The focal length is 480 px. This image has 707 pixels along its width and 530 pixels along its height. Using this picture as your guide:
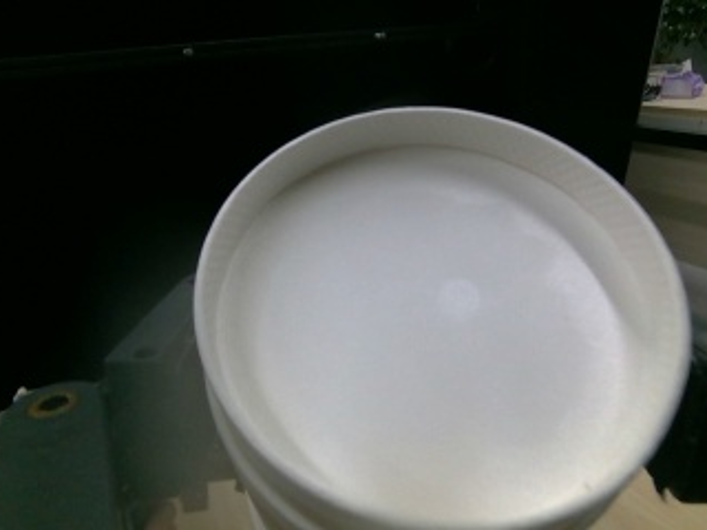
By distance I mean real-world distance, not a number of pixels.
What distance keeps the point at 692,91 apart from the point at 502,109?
27.04 inches

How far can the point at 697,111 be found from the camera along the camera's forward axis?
4.504ft

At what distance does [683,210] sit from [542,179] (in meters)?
1.752

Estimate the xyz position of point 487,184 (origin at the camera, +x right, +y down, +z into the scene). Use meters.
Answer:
(0.027, -0.016, 0.097)

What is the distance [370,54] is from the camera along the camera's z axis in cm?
134.0

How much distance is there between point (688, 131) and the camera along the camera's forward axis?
3.682 ft

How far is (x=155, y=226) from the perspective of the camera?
4.241ft

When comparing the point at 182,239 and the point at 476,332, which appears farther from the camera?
the point at 182,239

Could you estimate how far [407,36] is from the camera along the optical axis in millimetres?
1358

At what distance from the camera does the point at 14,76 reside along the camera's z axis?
1.047m

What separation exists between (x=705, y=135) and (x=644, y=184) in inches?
22.18

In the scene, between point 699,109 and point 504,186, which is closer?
point 504,186

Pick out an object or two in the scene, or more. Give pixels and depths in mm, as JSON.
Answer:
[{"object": "single cup", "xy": [442, 332], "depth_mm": 82}]

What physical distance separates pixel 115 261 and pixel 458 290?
54.01 inches

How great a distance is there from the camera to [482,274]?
87 millimetres

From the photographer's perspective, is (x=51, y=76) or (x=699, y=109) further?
(x=699, y=109)

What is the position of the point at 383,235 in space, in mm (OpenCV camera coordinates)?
(6, -6, 91)

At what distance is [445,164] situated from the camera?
0.100 metres
